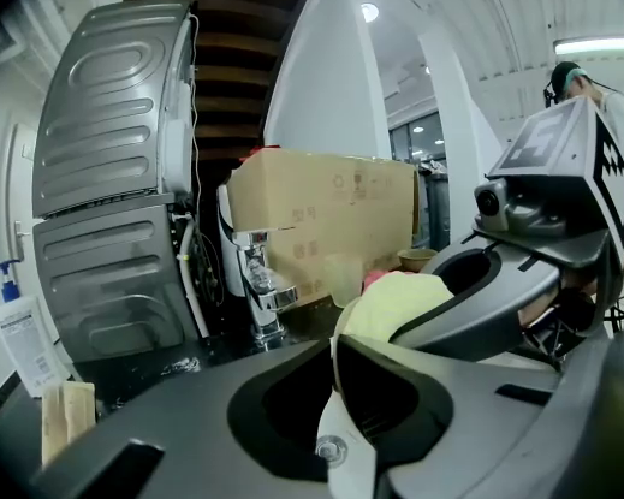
camera range gap the surface at (259, 97) over the surface at (362, 213): 89.5 centimetres
camera range gap the surface at (297, 168) over the surface at (434, 262): 21.3 centimetres
depth at the surface at (254, 132): 158.2 centimetres
Euclidean the surface at (259, 97)–the surface at (271, 106): 15.3 centimetres
the surface at (271, 106) camera depth: 146.6 centimetres
depth to the surface at (179, 261): 47.5 centimetres
the surface at (362, 213) to the surface at (434, 262) straight line: 33.7 centimetres
direct distance the surface at (179, 261)–the surface at (297, 168): 42.2 centimetres
